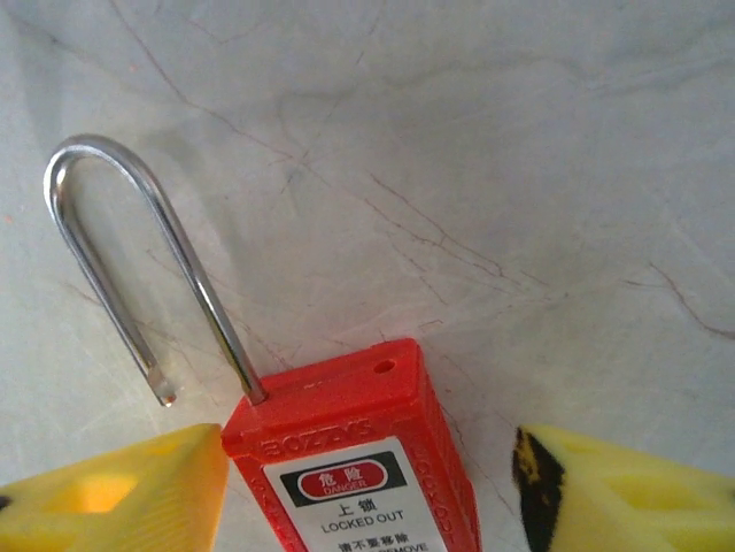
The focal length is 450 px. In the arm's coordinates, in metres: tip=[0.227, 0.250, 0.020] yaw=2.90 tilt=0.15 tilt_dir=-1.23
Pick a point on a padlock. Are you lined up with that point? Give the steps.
Padlock: at (356, 461)
Where the gripper would land: (369, 448)
Offset right in the picture ≈ -0.001 m
Offset up in the picture ≈ 0.006 m, after correcting for the viewing angle (in raw pixels, the point is below the landing spot)
Picture right, in the arm's axes = (cos(yaw), sin(yaw)) = (cos(2.90), sin(2.90)) = (-0.971, 0.239)
Picture up, in the arm's axes = (-sin(yaw), cos(yaw)) = (-0.239, -0.971)
Move = offset right × picture right + offset up × picture up = -0.001 × (-0.971, 0.239) + 0.006 × (-0.239, -0.971) = (0.000, -0.006) m
Target = tip + move = (0.227, 0.250) + (0.000, -0.006) = (0.227, 0.244) m
Length of the move = √(0.000² + (-0.006)²) = 0.006 m
Lined up (within 0.02 m)? 0.006 < 0.02, so yes
